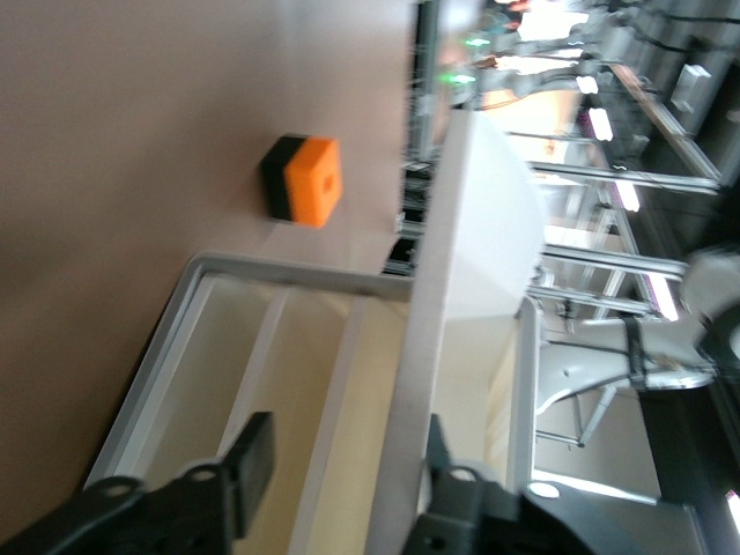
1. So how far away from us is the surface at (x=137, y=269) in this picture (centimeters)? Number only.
32.3
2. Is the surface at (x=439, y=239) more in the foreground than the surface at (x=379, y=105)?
Yes
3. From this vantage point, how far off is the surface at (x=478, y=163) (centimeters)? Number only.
20.9
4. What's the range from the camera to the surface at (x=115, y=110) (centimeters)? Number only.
28.1
